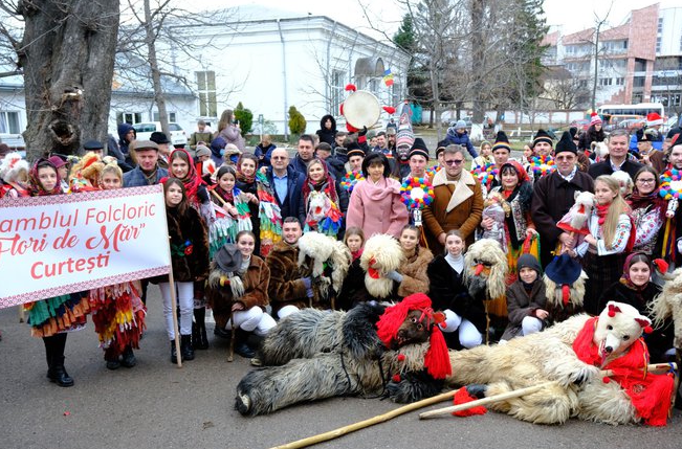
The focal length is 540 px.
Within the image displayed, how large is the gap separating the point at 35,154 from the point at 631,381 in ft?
24.7

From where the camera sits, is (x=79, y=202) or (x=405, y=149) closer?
(x=79, y=202)

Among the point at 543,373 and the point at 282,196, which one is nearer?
the point at 543,373

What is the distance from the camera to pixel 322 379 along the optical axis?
4.31 m

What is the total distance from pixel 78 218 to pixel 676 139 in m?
6.68

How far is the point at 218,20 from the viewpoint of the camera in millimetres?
13666

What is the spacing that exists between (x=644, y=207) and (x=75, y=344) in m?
6.11

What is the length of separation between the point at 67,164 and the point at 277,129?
23333 millimetres

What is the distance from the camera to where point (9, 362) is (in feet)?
17.5

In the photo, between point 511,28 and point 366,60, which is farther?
point 366,60

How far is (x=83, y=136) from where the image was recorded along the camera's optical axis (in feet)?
24.8

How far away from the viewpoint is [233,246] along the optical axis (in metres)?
5.30

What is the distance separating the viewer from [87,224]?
4.77 metres

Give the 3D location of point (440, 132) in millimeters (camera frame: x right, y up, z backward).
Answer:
(2786, 2572, -14943)

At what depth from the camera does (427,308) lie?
4352 millimetres

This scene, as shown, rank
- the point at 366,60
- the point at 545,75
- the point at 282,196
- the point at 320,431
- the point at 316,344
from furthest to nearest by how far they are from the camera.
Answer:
the point at 545,75, the point at 366,60, the point at 282,196, the point at 316,344, the point at 320,431

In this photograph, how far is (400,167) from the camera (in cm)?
855

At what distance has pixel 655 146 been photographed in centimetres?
1235

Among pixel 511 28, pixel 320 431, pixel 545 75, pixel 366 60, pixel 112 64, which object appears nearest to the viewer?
pixel 320 431

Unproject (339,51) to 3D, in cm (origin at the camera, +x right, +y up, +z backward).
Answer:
(-4, 903, -2822)

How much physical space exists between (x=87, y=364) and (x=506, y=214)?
184 inches

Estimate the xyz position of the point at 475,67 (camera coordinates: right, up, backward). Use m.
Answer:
(3.73, 4.36, -14.86)

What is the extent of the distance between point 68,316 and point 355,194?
10.3 ft
